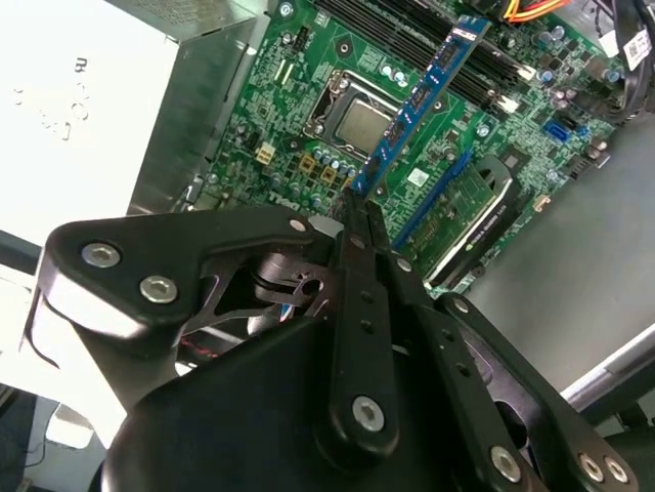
<question>Camera-wise, the spot at (277, 288) or the spot at (142, 82), which is closer?</question>
<answer>The spot at (277, 288)</answer>
<question>I want to know how far the spot at (242, 221) is from the camera.</question>
<answer>10.6 cm</answer>
<question>Let me know the depth of the spot at (181, 33).</question>
<answer>14.9 cm</answer>
